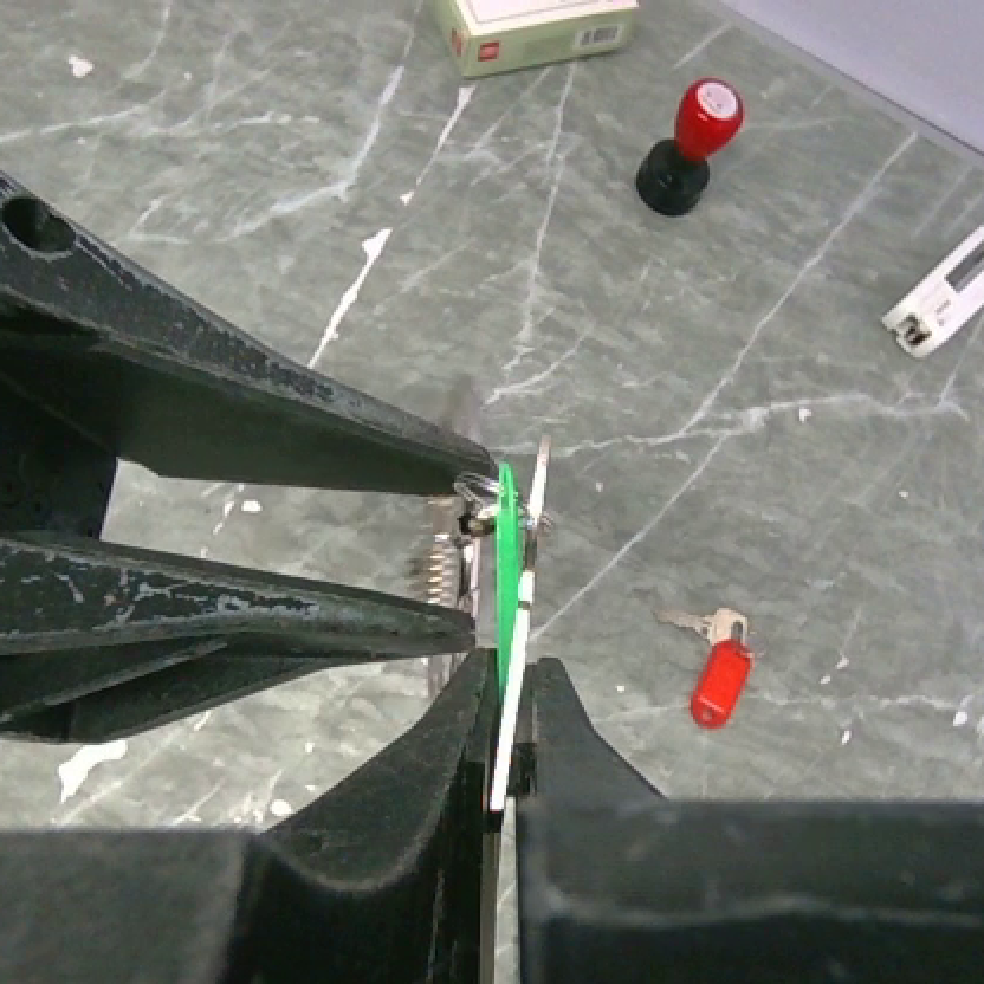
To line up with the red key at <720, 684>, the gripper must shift right.
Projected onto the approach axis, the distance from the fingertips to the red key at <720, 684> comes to 17.4 centimetres.
